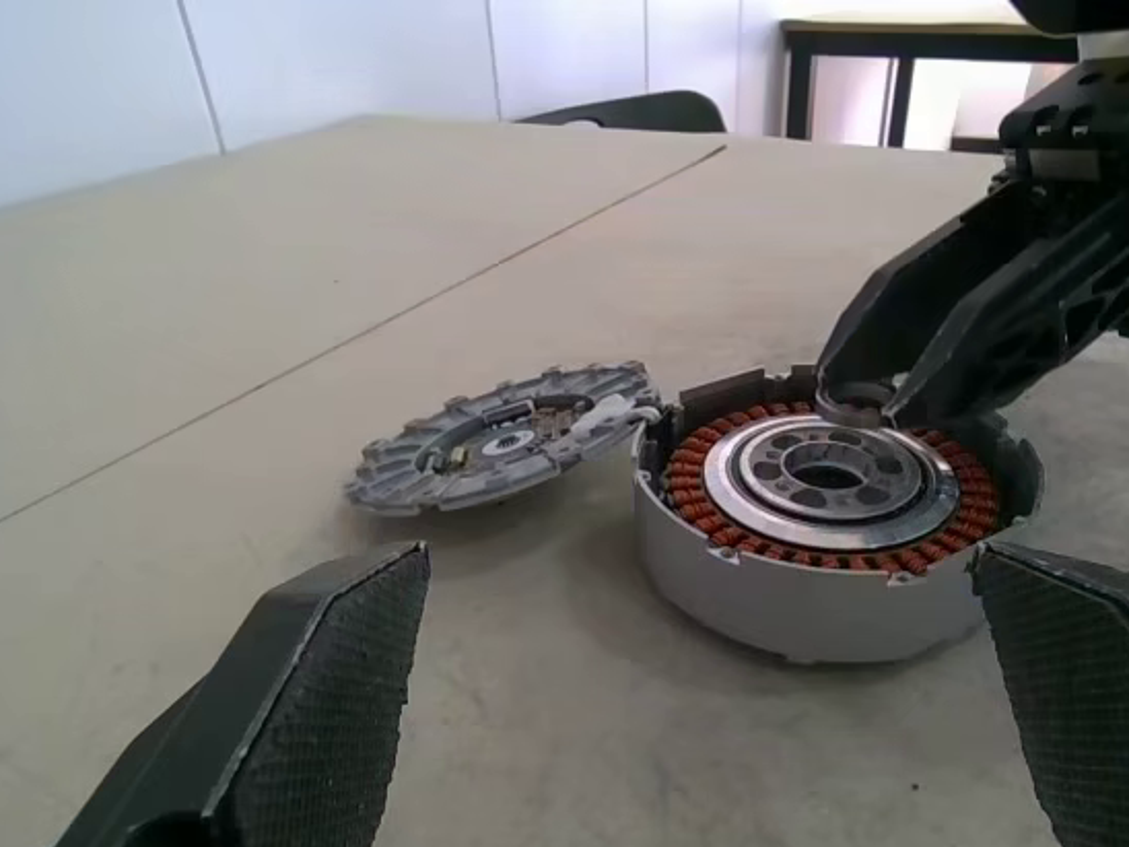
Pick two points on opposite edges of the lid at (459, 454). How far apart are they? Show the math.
Physical size ≈ 8.8 cm
Endpoints: (347, 490), (655, 392)
Apparent size = √((655 − 347)² + (490 − 392)²) = 323 px
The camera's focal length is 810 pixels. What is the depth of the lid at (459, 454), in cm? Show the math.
Depth = focal length × physical size ÷ apparent size = 810 × 8.8 ÷ 323 = 22.1 cm
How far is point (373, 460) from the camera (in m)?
0.232
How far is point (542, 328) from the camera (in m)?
0.342
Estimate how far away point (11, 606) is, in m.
0.210
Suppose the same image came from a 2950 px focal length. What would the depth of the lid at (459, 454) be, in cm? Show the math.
Depth = focal length × physical size ÷ apparent size = 2950 × 8.8 ÷ 323 = 80.4 cm
